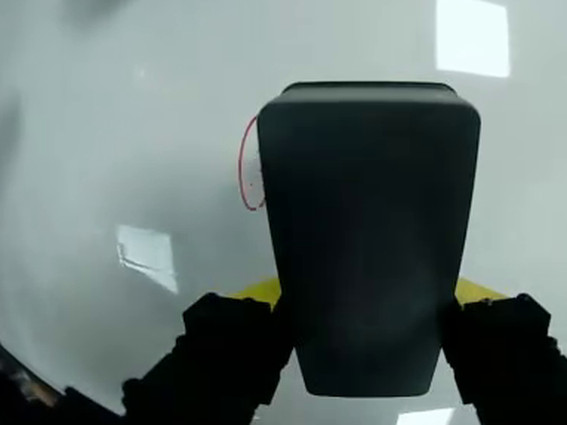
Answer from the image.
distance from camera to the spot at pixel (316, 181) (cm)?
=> 6.9 centimetres
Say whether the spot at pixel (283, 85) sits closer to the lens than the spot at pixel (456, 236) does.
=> no
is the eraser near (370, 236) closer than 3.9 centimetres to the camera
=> no
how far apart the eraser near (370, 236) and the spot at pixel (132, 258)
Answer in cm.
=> 17.4 centimetres
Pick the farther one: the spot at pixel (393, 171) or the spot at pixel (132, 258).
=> the spot at pixel (132, 258)
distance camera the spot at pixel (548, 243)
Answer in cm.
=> 14.1 centimetres
